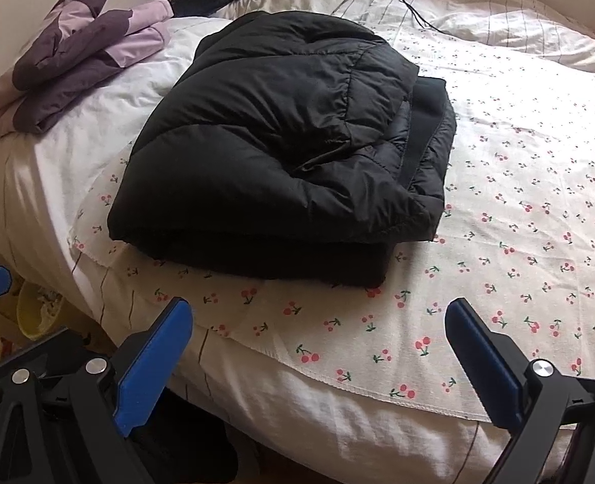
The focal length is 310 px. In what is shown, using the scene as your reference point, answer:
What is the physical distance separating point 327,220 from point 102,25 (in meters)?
0.465

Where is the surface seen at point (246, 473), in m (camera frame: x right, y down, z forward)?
(-0.102, 0.442, 0.466)

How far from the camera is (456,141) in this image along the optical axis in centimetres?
36.7

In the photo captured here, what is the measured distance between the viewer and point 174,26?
20.35 inches

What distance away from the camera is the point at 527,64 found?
0.467 m

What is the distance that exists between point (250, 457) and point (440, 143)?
629mm

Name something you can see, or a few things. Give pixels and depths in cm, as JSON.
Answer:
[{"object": "cherry-print sheet", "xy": [546, 248], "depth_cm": 25.7}]

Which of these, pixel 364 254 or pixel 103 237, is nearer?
pixel 364 254

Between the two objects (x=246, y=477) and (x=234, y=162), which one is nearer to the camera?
(x=234, y=162)

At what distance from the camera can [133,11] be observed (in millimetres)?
372

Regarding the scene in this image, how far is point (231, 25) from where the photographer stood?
1.210 feet

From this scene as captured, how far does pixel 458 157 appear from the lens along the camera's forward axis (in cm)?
34.9

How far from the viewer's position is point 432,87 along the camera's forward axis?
35.3cm

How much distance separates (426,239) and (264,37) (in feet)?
0.883

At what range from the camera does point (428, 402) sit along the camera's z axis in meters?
0.201

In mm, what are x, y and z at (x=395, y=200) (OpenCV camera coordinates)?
(71, -29, 218)

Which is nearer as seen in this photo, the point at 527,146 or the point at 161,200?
the point at 161,200

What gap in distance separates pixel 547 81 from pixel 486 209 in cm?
44.2
